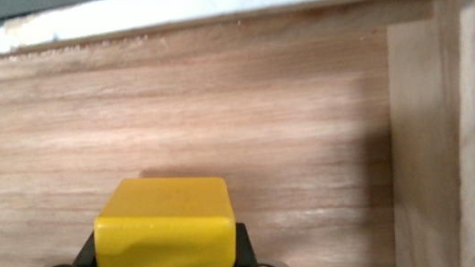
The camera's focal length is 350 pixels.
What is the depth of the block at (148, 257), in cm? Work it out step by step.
Physical size ≈ 4.7 cm
Edge pixels: (95, 257), (235, 257)
Size in pixels = 235 - 95 = 140 px
Distance from the camera = focal length · physical size / size in pixels = 350 · 4.7 / 140 = 11.8 cm
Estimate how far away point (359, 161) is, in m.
0.168
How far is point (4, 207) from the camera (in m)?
0.193
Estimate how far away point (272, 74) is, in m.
0.164
